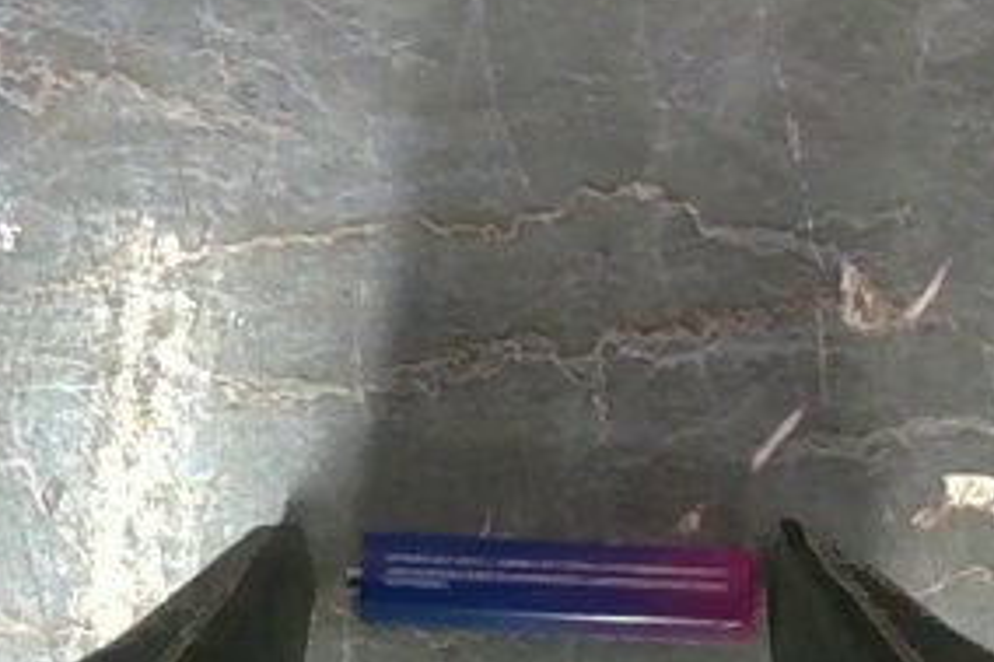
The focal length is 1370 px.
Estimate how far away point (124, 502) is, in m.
0.15
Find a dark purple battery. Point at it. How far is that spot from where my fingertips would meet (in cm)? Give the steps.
Where the fingertips would meet: pixel (533, 562), depth ≈ 14.9 cm
Dark purple battery: pixel (439, 583), depth ≈ 14.7 cm
Ahead = object depth − fingertip depth = 14.7 − 14.9 = -0.2 cm
Right of the fingertips ≈ -1.0 cm
Down from the fingertips ≈ 0.2 cm
Straight-line distance = √(ahead² + right² + down²) = √((-0.2)² + (-1.0)² + 0.2²) = 1.0 cm
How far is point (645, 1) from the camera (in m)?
0.14
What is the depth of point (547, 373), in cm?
15.0
